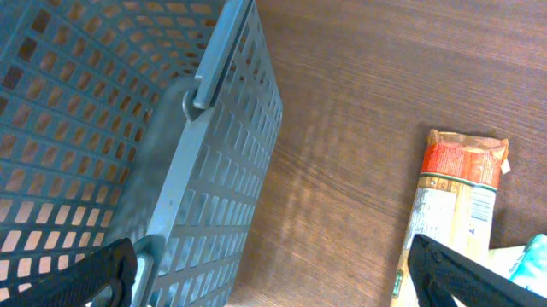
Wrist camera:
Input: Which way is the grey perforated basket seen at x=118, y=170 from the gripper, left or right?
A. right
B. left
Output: B
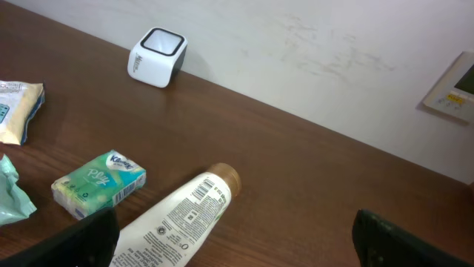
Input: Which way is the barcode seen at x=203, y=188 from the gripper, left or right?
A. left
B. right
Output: A
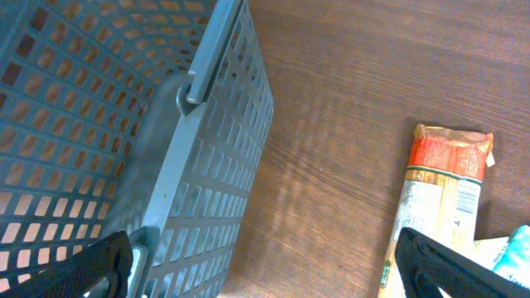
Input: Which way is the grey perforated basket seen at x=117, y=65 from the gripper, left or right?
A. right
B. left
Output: B
